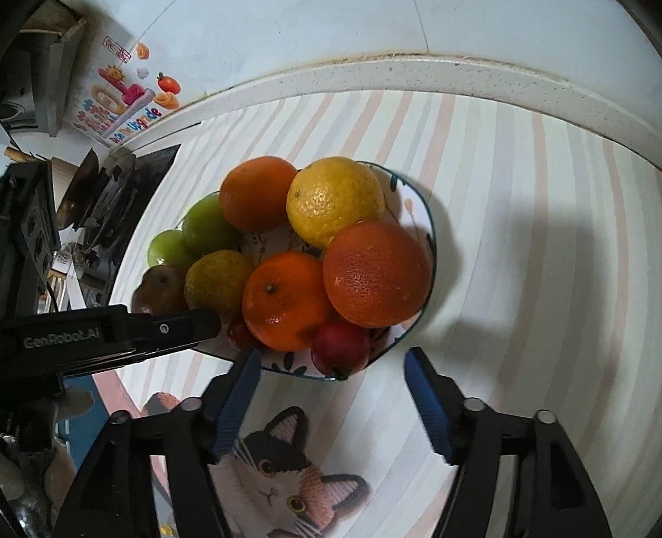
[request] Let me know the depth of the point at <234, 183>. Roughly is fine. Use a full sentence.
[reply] The point at <234, 183> is at a depth of 173 mm.
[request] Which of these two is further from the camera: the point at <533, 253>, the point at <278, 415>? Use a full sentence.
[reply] From the camera's viewpoint, the farther of the point at <533, 253> and the point at <278, 415> is the point at <278, 415>.
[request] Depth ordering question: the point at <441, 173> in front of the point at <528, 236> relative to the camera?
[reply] No.
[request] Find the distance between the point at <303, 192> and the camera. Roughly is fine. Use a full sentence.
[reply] The distance from the camera to the point at <303, 192> comes out to 147 mm.
